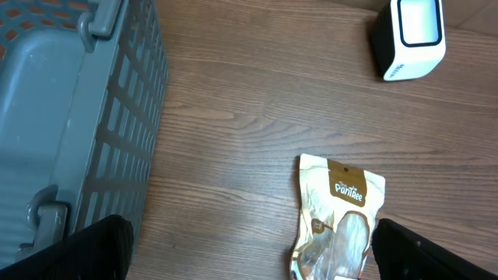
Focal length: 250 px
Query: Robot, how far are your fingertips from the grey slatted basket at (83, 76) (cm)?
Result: 14.2
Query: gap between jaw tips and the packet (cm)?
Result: 31.5
